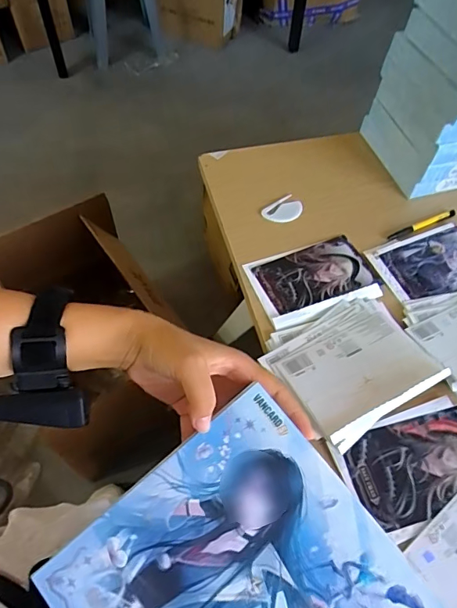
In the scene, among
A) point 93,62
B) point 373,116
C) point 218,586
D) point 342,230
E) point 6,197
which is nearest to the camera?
point 218,586

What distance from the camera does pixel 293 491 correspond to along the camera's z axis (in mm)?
293

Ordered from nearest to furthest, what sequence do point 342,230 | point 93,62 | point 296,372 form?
point 296,372 < point 342,230 < point 93,62

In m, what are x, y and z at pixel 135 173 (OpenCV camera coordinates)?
(-0.434, -0.614, 2.079)

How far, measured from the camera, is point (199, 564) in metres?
0.28

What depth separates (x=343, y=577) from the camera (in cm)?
27.9

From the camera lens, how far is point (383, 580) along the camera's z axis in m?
0.28

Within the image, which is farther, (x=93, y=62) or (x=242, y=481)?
(x=93, y=62)

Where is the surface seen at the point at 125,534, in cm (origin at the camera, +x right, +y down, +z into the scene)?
(-6.6, 14.8, 28.6)

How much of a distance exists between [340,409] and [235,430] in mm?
266

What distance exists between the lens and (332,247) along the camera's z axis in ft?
2.33

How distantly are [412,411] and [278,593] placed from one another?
1.158 ft

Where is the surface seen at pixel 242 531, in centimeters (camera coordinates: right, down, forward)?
(0.9, 14.6, 28.5)

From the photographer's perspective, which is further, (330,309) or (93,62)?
(93,62)

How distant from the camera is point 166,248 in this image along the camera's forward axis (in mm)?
1768

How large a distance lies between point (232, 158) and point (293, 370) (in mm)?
428

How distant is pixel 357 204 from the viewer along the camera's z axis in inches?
29.88

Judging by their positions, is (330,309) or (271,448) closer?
(271,448)

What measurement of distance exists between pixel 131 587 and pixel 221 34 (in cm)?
267.6

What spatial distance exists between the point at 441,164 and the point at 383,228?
14.2 cm

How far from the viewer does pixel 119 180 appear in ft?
6.80

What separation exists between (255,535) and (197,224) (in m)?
1.72

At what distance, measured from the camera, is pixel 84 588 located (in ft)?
0.91
